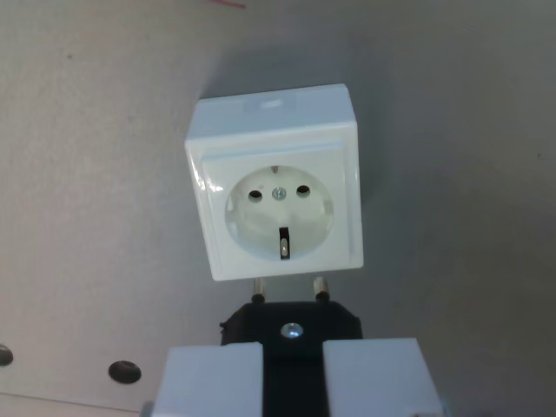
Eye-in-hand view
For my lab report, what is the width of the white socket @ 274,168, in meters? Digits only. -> 0.058
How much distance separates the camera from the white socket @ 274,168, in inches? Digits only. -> 7.3
